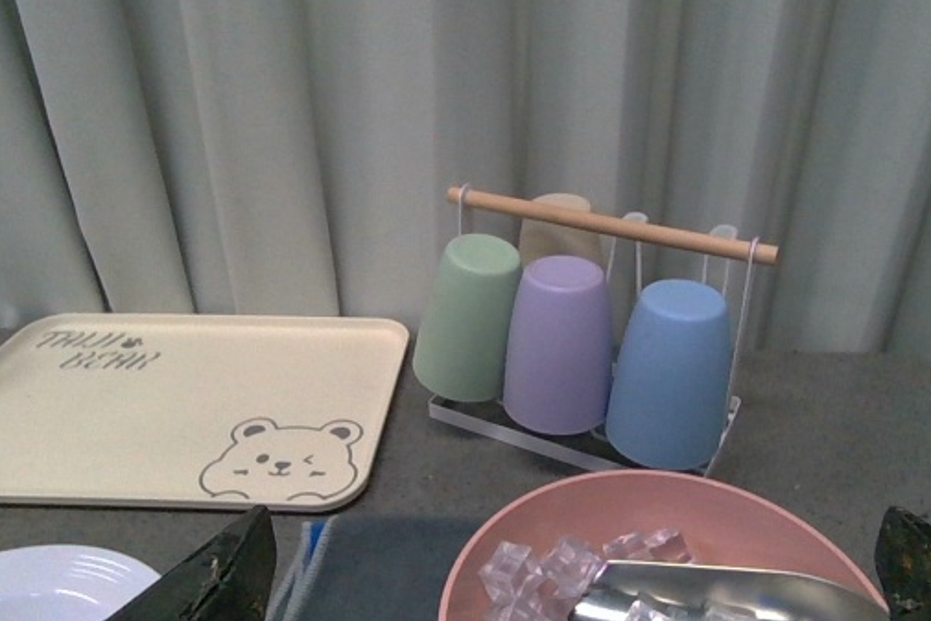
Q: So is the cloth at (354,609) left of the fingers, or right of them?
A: Left
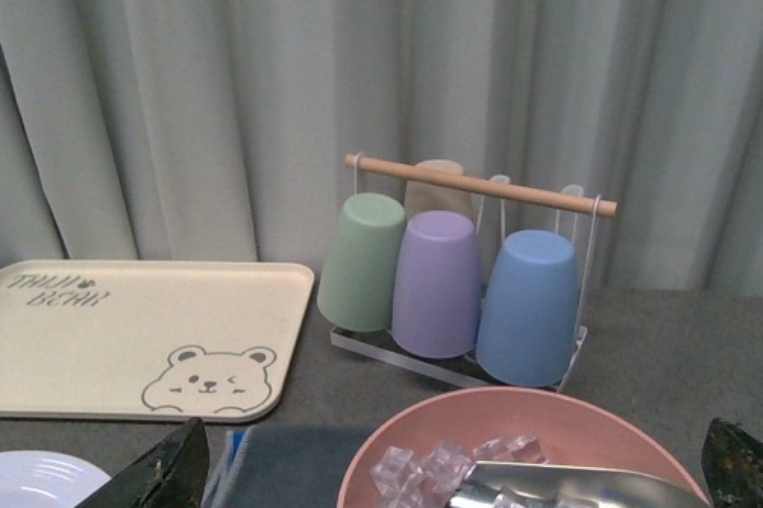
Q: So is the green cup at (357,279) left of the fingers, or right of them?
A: Left
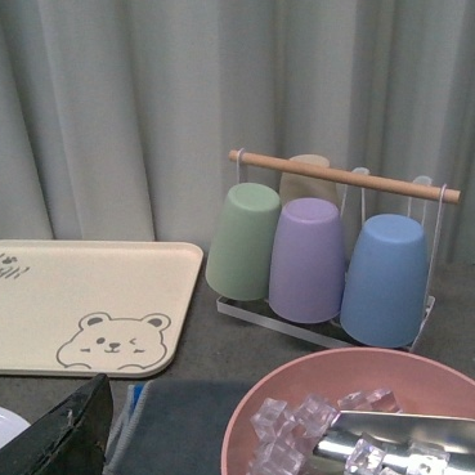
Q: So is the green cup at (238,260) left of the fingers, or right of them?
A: Left
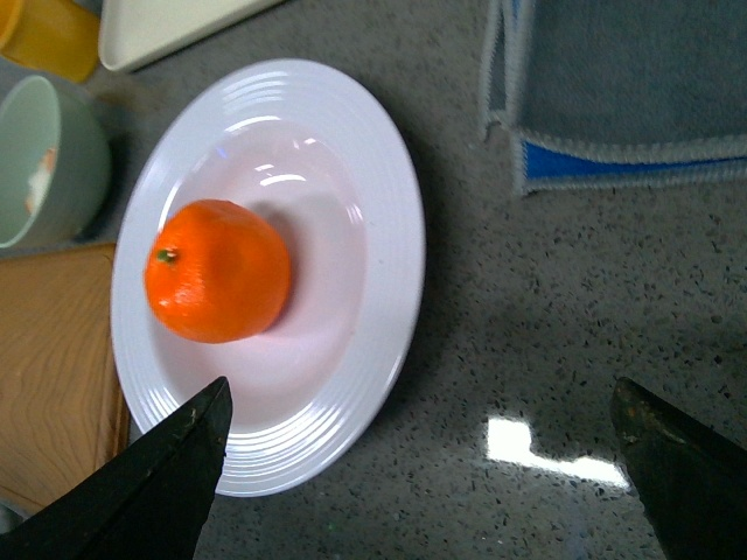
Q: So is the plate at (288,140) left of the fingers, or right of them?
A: Left
